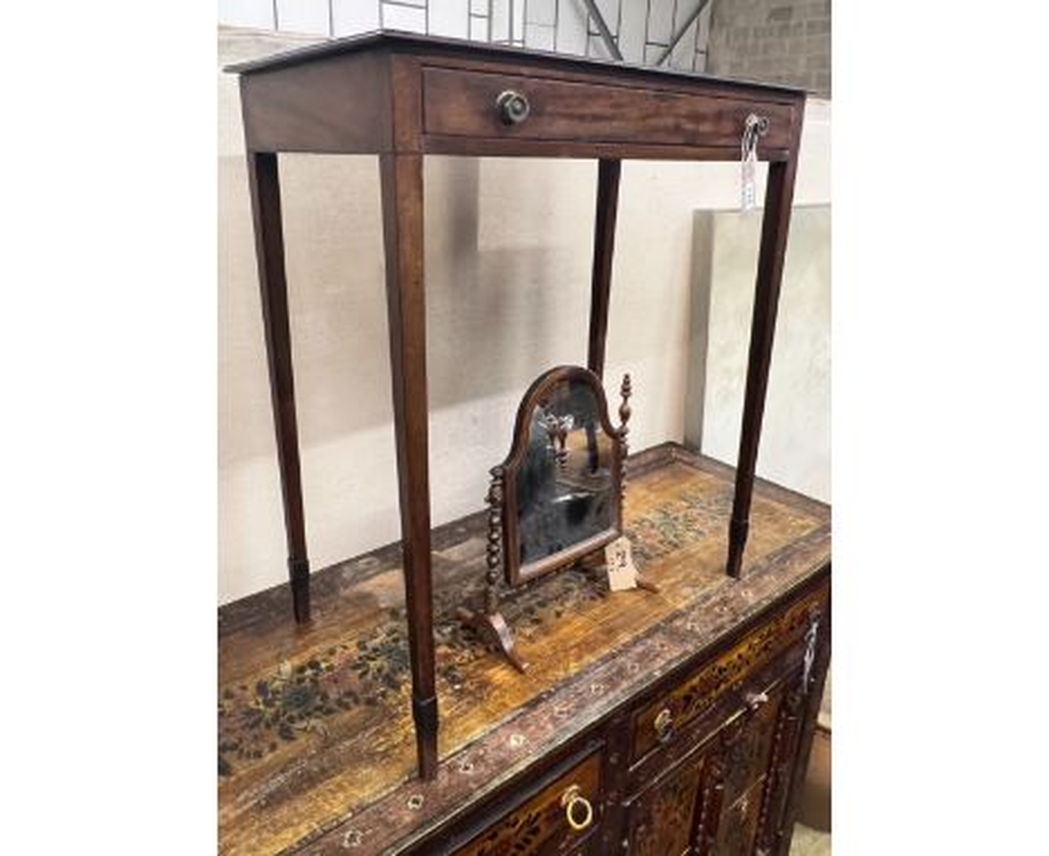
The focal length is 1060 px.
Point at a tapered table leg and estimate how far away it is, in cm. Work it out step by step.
Pixel: (411, 424)
Edges: (397, 155), (429, 778)
Span in the image = √((429 - 397)² + (778 - 155)²) = 624 px
Real span ≈ 64.2 cm
Distance = focal length × real span / span in the image = 1060 × 64.2 / 624 = 109.1 cm
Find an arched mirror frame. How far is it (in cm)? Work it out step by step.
Pixel: (518, 458)
Edges: (532, 579), (583, 368)
Span in the image = √((583 - 532)² + (579 - 368)²) = 217 px
Real span ≈ 29.3 cm
Distance = focal length × real span / span in the image = 1060 × 29.3 / 217 = 143.1 cm
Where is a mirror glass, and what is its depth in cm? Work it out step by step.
Pixel: (565, 473)
Edges: (552, 554), (577, 382)
Span in the image = √((577 - 552)² + (554 - 382)²) = 174 px
Real span ≈ 24.9 cm
Distance = focal length × real span / span in the image = 1060 × 24.9 / 174 = 151.7 cm
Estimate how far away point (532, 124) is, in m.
1.118
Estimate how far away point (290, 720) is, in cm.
132.2
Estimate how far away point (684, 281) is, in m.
2.143
